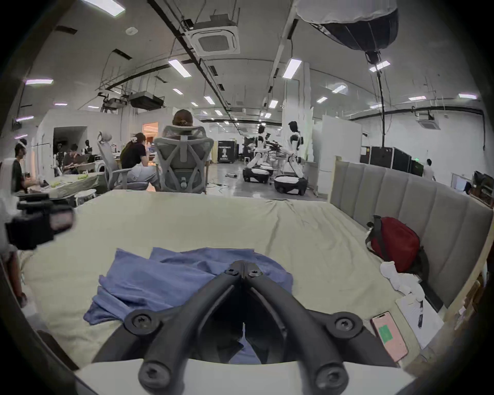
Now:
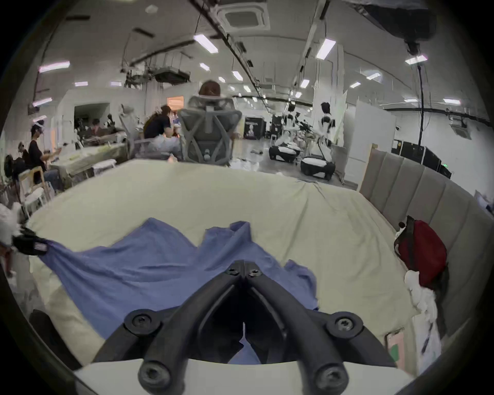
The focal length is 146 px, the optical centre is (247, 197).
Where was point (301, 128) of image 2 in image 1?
[272, 148]
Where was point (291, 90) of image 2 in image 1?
[261, 111]
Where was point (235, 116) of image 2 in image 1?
[208, 144]
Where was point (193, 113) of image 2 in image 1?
[168, 143]
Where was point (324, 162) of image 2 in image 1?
[296, 178]
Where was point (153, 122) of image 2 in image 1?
[129, 150]
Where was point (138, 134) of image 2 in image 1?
[116, 163]
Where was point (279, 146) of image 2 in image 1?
[252, 168]
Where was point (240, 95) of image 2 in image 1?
[212, 119]
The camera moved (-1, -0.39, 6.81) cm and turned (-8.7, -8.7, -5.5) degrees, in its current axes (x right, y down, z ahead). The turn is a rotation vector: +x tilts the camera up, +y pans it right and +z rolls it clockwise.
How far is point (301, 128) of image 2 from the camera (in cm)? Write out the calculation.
Match in image 1: (272, 148)
Lens distortion: too large to triangulate
Depth ~ 288.8 cm
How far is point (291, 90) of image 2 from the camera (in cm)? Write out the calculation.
Match in image 1: (261, 111)
Lens distortion: too large to triangulate
Depth ~ 595.1 cm
